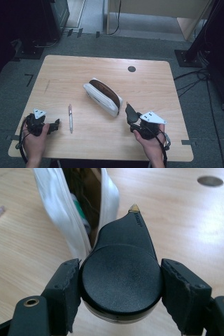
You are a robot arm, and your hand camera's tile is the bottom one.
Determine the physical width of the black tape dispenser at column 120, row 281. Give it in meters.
Just about 0.044 meters.
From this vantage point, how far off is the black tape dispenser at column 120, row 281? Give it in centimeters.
About 8.7 centimeters from the camera.
